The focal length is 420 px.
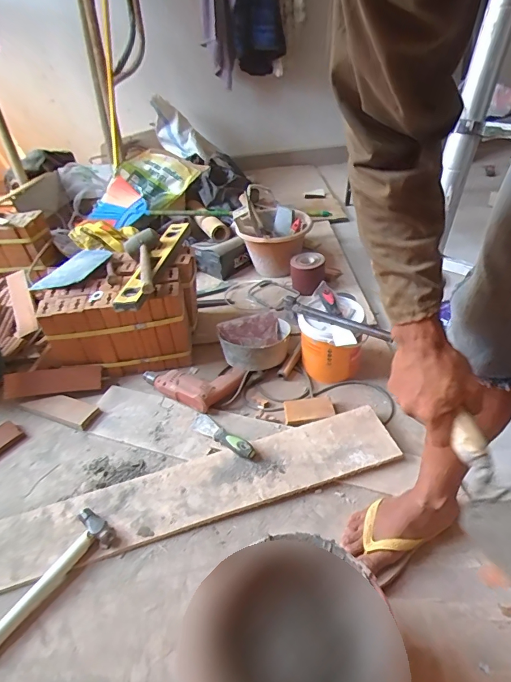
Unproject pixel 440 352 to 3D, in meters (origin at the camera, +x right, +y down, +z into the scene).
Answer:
(0.198, 0.012, 0.447)

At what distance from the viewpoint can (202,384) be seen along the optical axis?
1010mm

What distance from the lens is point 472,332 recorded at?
0.517 metres

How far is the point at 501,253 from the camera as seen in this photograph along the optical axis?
480 millimetres

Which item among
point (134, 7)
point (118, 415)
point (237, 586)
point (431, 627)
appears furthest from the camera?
point (134, 7)

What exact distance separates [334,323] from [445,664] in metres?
0.629

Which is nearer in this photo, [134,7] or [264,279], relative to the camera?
[264,279]

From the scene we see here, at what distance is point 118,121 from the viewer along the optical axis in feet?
5.692

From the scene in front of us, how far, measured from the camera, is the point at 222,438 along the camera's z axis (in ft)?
3.020

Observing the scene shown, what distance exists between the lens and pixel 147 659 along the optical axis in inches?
25.04

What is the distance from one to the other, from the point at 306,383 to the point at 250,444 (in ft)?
0.810

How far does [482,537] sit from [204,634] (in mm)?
364

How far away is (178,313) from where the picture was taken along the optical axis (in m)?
1.050

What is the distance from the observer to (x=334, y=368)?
1018mm

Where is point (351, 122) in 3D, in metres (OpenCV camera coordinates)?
(0.088, -0.200, 0.383)

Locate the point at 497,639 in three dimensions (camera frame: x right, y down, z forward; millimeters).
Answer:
(359, 444, 621)

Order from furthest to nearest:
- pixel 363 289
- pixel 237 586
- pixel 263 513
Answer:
1. pixel 363 289
2. pixel 263 513
3. pixel 237 586

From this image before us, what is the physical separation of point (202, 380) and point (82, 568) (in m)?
0.454

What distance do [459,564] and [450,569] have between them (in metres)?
0.020

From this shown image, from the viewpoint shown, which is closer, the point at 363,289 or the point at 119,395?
the point at 119,395

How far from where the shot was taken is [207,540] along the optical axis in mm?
767

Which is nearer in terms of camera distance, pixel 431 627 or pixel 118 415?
pixel 431 627

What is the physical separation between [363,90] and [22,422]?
1.017 m
